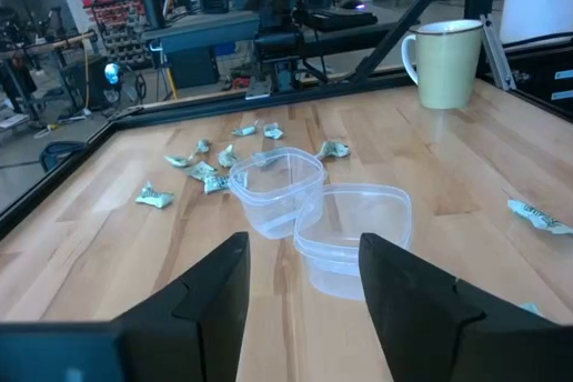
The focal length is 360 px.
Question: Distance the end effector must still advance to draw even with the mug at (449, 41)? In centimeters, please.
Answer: around 36.5 cm

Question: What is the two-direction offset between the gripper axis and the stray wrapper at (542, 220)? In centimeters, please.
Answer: right by 17.7 cm, down by 5.2 cm

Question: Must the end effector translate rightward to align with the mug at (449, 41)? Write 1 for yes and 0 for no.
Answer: 1

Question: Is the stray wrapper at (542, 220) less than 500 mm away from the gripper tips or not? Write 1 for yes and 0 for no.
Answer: 1

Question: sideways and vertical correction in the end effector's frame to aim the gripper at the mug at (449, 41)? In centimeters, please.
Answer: right by 19.9 cm, up by 7.2 cm

